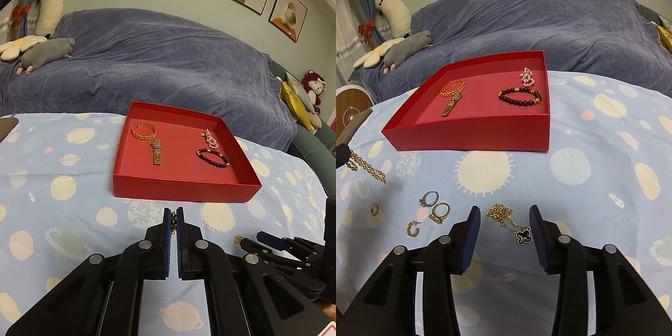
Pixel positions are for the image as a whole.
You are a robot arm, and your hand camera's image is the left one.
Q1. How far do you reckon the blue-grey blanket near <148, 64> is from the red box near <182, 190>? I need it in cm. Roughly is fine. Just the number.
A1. 96

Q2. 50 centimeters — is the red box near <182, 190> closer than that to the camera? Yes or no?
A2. Yes

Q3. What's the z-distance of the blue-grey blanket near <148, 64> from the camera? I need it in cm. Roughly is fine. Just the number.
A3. 87

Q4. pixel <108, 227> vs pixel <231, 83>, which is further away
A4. pixel <231, 83>

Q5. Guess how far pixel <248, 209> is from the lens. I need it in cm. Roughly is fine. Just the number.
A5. 27

